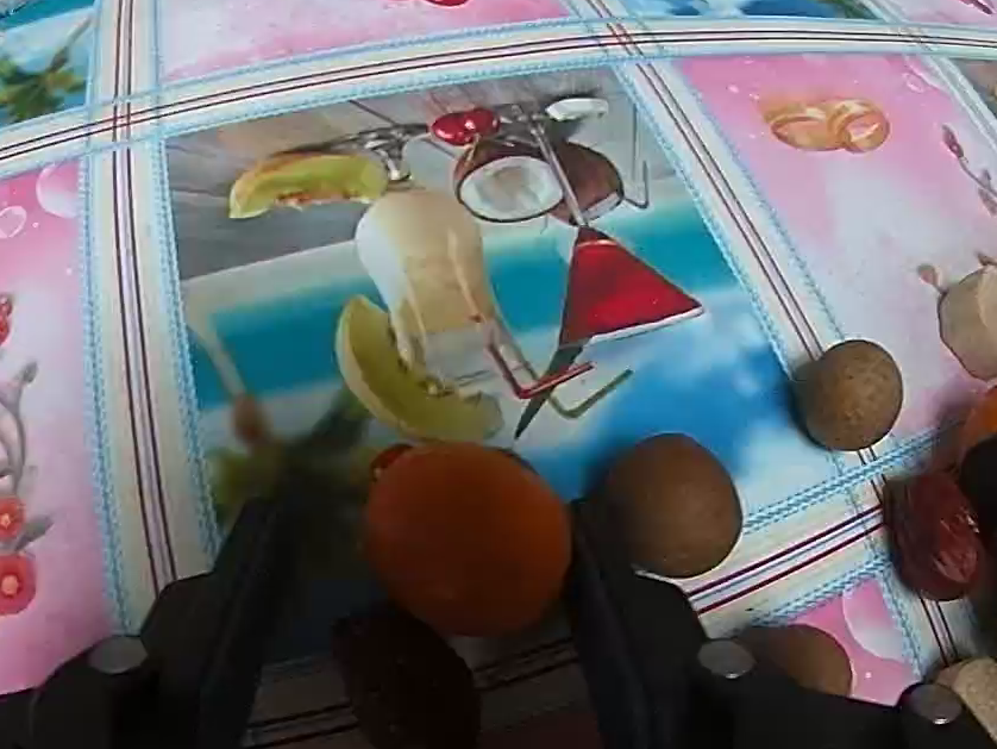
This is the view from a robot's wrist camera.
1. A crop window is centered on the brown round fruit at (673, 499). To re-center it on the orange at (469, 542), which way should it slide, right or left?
left
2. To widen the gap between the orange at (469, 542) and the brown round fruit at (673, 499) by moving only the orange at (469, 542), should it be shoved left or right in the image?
left
